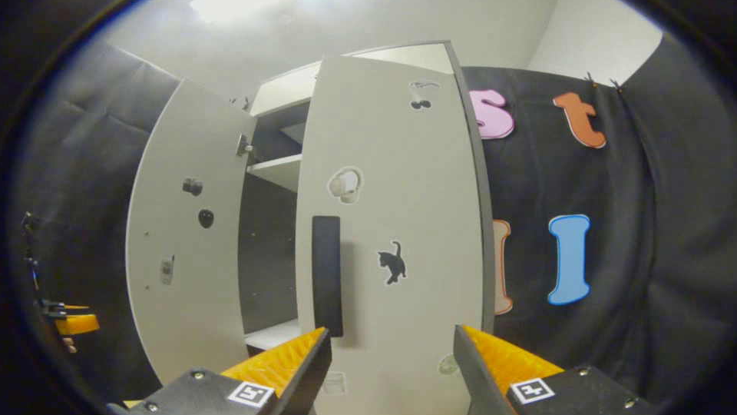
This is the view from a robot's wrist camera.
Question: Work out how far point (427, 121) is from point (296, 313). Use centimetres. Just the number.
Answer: 68.7

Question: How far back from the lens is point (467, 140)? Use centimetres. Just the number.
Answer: 36.5

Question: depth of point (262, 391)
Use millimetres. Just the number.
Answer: 59

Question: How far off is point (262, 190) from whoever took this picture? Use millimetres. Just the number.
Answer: 599

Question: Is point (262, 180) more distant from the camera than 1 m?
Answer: No

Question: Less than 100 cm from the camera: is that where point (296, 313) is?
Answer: Yes

